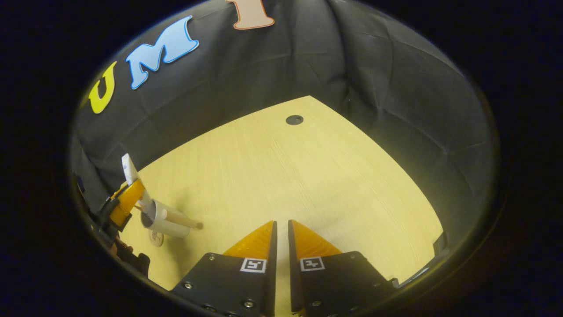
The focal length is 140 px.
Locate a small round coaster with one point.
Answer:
(156,237)

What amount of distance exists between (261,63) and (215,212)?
1.819 ft

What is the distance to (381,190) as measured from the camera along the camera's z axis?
240mm

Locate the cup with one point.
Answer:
[163,219]

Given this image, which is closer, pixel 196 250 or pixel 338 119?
pixel 196 250

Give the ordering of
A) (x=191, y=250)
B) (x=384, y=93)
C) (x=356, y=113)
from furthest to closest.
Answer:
(x=356, y=113), (x=384, y=93), (x=191, y=250)

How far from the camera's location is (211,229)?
259 mm

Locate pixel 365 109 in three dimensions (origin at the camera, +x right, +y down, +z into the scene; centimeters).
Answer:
(37.0, -30.3, 48.3)

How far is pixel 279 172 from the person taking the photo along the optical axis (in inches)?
12.38

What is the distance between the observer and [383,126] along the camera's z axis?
442mm

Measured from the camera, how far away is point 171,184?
1.191ft

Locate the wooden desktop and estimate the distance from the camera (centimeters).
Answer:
(308, 176), 29.5 centimeters

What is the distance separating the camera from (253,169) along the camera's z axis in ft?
1.093

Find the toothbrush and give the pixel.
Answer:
[184,219]

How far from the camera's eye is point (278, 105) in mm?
507

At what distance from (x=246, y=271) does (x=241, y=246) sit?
0.035 metres

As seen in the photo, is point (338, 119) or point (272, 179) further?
point (338, 119)

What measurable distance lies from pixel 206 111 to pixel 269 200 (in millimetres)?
454

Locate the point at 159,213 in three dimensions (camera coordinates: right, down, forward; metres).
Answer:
(-0.222, 0.088, 0.190)

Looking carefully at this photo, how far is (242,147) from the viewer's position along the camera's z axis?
1.272 ft

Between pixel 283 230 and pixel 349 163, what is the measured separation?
0.210m
